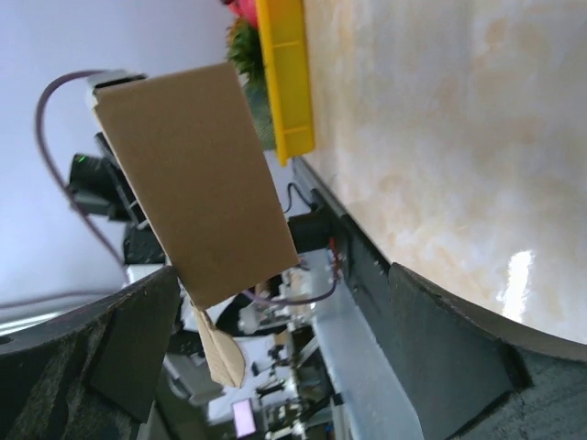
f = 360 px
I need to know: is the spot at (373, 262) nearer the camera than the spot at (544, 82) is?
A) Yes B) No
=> B) No
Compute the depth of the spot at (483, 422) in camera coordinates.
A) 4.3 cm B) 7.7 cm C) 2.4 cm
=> B) 7.7 cm
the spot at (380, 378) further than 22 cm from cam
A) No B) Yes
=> B) Yes
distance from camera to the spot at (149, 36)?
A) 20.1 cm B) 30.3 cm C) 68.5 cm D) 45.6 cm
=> C) 68.5 cm
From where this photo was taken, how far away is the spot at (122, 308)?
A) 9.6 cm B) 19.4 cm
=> A) 9.6 cm
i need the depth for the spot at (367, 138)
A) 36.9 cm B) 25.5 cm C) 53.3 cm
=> A) 36.9 cm
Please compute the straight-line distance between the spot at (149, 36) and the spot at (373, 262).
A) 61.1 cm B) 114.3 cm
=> A) 61.1 cm
